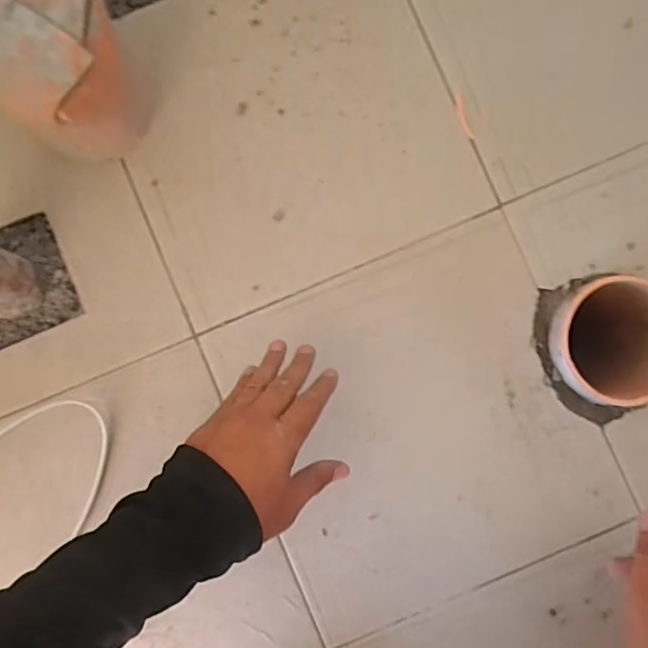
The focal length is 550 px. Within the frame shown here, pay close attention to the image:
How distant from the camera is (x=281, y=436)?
1.152 ft

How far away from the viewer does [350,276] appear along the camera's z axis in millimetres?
499

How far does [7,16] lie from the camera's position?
1.257ft

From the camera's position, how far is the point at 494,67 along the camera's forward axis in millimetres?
518

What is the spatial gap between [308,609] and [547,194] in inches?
16.80

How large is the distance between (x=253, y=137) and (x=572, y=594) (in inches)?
19.38

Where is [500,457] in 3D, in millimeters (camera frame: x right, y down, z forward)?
(156, 118, 481)

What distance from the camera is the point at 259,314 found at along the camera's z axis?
0.50m

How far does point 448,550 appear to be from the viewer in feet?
1.55

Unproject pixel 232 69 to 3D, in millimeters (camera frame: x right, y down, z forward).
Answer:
(-83, -231, 517)

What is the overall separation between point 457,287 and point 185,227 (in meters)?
0.25

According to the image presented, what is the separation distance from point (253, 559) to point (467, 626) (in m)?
0.19

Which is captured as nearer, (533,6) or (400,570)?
(400,570)

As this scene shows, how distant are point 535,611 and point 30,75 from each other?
0.58 m

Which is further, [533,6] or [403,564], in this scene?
[533,6]

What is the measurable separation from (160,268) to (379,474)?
0.882ft

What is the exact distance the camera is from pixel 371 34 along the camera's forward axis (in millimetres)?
514

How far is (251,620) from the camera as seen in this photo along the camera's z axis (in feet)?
1.52

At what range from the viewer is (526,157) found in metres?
0.51

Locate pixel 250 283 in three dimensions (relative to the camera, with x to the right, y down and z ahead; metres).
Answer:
(-0.066, -0.036, 0.499)
